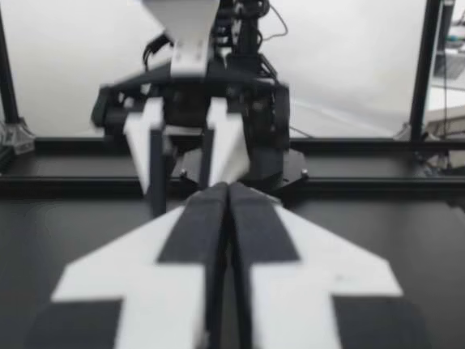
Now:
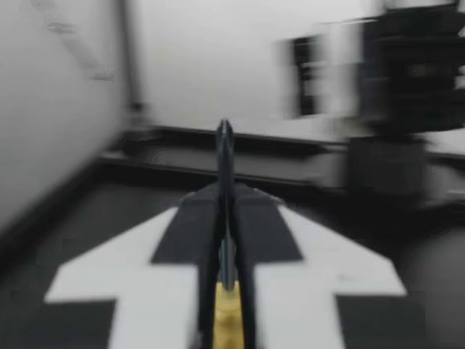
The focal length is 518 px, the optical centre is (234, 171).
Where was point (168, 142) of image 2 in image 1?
[47, 152]
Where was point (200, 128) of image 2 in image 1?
[77, 135]
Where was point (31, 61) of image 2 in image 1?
out of view
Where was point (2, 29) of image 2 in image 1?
out of view
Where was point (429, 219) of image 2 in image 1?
[284, 196]
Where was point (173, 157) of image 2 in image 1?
[53, 167]
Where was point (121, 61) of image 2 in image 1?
out of view
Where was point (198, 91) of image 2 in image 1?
[71, 101]
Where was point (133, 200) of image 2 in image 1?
[17, 213]
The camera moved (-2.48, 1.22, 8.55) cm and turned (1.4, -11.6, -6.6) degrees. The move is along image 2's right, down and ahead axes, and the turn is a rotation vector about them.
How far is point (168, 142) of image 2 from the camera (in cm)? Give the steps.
In image 1: (47, 152)
Lens distortion: small
Without the rotation = (47, 152) rotated by (-1.4, 11.6, 6.6) degrees = (161, 151)
Parallax in y = 151 − 142 = 9 px, too small to triangulate
Depth by eye ≈ 88.5 cm
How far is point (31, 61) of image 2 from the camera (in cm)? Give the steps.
In image 1: out of view, so can't triangulate
Depth by eye ≈ 61.6 cm
